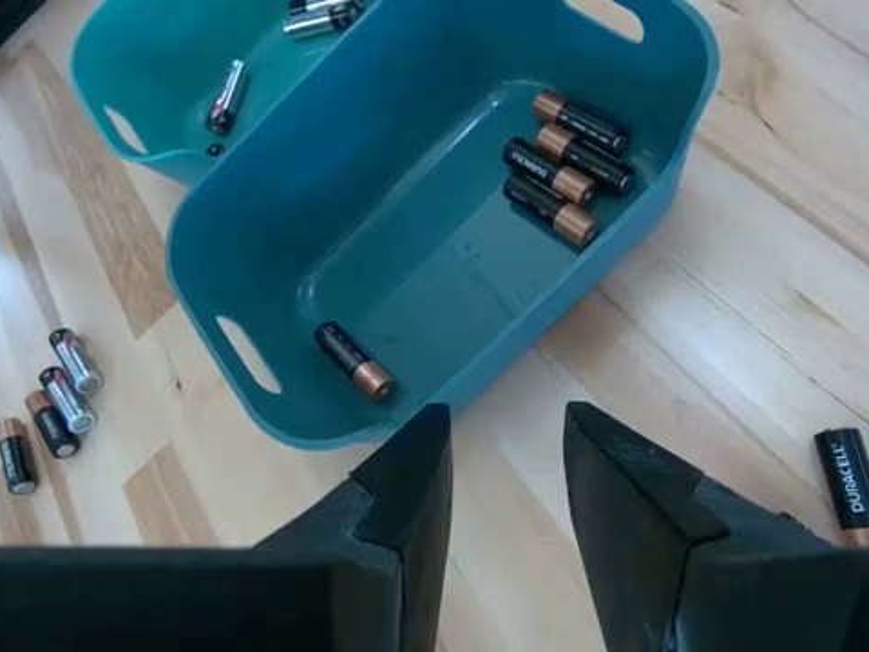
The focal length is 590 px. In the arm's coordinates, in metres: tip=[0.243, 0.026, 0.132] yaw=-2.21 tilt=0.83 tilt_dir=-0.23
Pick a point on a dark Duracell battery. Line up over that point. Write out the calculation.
Dark Duracell battery: at (848, 469)
Where the gripper would land: (617, 503)
Gap right in the picture ≈ 0.077 m
Gap up in the picture ≈ 0.007 m
Picture right, in the arm's axes = (cos(yaw), sin(yaw)) = (cos(-2.21), sin(-2.21)) = (-0.597, -0.803)
Picture up, in the arm's axes = (-sin(yaw), cos(yaw)) = (0.803, -0.597)
Move = gap right × picture right + gap up × picture up = 0.077 × (-0.597, -0.803) + 0.007 × (0.803, -0.597) = (-0.040, -0.066) m
Goal = tip + move = (0.243, 0.026) + (-0.040, -0.066) = (0.203, -0.040) m
Length of the move = √((-0.040)² + (-0.066)²) = 0.077 m
Lined up already (within 0.02 m)? 0.077 ≥ 0.02, so no
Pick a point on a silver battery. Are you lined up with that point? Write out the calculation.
Silver battery: at (75, 410)
Where the gripper would land: (617, 503)
Gap right in the picture ≈ -0.295 m
Gap up in the picture ≈ 0.060 m
Picture right, in the arm's axes = (cos(yaw), sin(yaw)) = (cos(-2.21), sin(-2.21)) = (-0.597, -0.803)
Picture up, in the arm's axes = (-sin(yaw), cos(yaw)) = (0.803, -0.597)
Move = gap right × picture right + gap up × picture up = -0.295 × (-0.597, -0.803) + 0.060 × (0.803, -0.597) = (0.224, 0.201) m
Goal = tip + move = (0.243, 0.026) + (0.224, 0.201) = (0.467, 0.227) m
Length of the move = √(0.224² + 0.201²) = 0.301 m
Lined up (within 0.02 m)? 0.301 ≥ 0.02, so no
